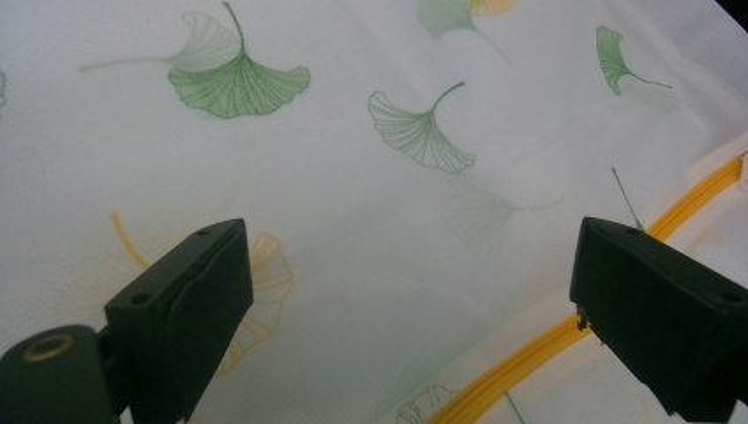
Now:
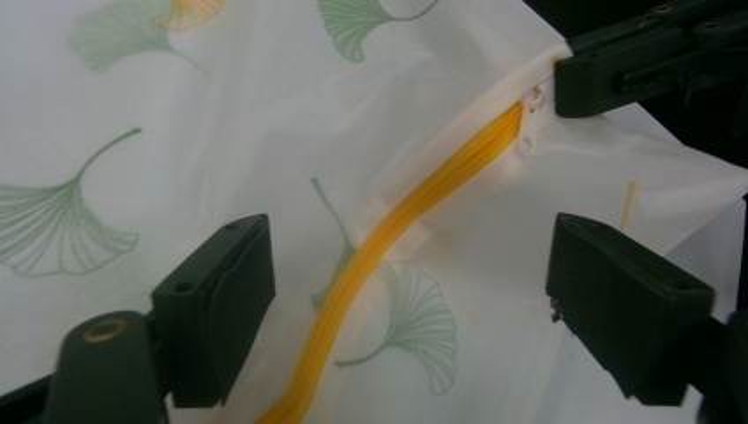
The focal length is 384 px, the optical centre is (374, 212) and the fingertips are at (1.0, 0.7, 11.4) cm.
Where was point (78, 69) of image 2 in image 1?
[425, 35]
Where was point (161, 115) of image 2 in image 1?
[475, 77]
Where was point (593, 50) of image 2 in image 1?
out of view
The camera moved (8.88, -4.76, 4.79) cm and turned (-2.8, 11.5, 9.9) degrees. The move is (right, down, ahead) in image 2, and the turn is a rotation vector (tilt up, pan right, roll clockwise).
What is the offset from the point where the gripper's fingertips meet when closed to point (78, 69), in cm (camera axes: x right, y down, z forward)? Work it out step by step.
In image 1: (425, 35)
Lens distortion: small
Corrected for the turn = (425, 35) rotated by (2.8, -11.5, -9.9) degrees = (315, 12)
Parallax in x = 315 - 78 = 237 px
Pixels from centre = 315 - 374 = -59 px
Depth = (focal length * move right - pixels from centre * move ahead) / parallax = (384 * 8.88 - (-59) * 4.79) / 237 = (3409.92 - (-282.61)) / 237 = 3692.53 / 237 = 15.6 cm
Right of the camera ~ -12.2 cm
Down from the camera ~ -5.9 cm
Offset = (right, down, depth) - fingertips = (-12.2, -5.9, 15.6) - (1.0, 0.7, 11.4) = (-13.2, -6.6, 4.2) cm
Would closing now pinch that exact spot? no
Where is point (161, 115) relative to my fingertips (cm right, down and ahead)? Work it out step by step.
In image 1: (475, 77)
Lens distortion: small
Corrected for the turn = (475, 77) rotated by (2.8, -11.5, -9.9) degrees = (371, 51)
Parallax in x = 371 - 161 = 210 px
Pixels from centre = 371 - 374 = -3 px
Depth = (focal length * move right - pixels from centre * move ahead) / parallax = (384 * 8.88 - (-3) * 4.79) / 210 = (3409.92 - (-14.37)) / 210 = 3424.29 / 210 = 16.3 cm
Right of the camera = (x - centre x) * depth / focal length = (161 - 374) * 16.3 / 384 = -9.0 cm
Down from the camera = (y - centre y) * depth / focal length = (115 - 212) * 16.3 / 384 = -4.1 cm
Offset = (right, down, depth) - fingertips = (-9.0, -4.1, 16.3) - (1.0, 0.7, 11.4) = (-10.0, -4.8, 4.9) cm
Would closing now pinch that exact spot? no
